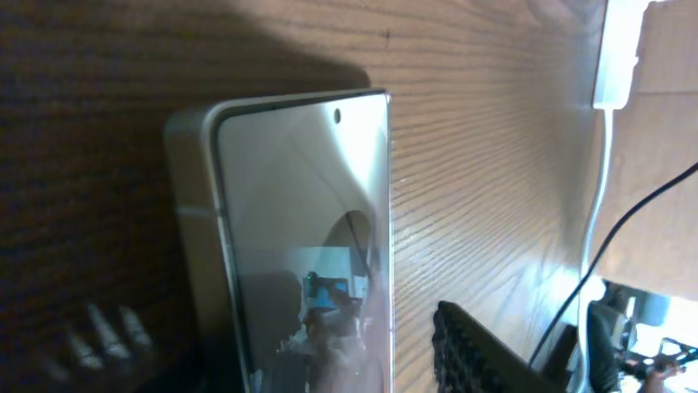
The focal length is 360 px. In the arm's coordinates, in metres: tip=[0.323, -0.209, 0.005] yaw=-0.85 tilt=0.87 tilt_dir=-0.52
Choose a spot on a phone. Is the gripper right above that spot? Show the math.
Phone: pixel (279, 158)
Spot straight below the gripper: (331, 314)
Error right in the picture ≈ -0.018 m
Error up in the picture ≈ 0.045 m
Picture right, in the arm's axes = (cos(yaw), sin(yaw)) = (cos(-0.85), sin(-0.85)) = (0.660, -0.751)
Picture up, in the arm's axes = (-sin(yaw), cos(yaw)) = (0.751, 0.660)
Move = error right * picture right + error up * picture up = -0.018 * (0.660, -0.751) + 0.045 * (0.751, 0.660) = (0.022, 0.043) m
Target = tip + move = (0.323, -0.209) + (0.022, 0.043) = (0.345, -0.166) m
Length of the move = sqrt(0.022^2 + 0.043^2) = 0.048 m
Lined up (within 0.02 m)? 0.048 >= 0.02, so no
